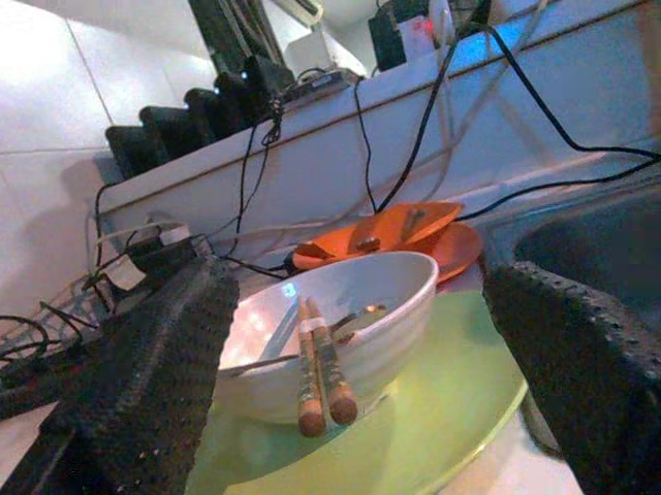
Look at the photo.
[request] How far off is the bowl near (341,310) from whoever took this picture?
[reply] 12.1 inches.
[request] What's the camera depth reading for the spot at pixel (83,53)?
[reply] 33.2 inches.
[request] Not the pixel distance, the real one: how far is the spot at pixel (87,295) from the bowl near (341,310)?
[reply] 22.7 inches.
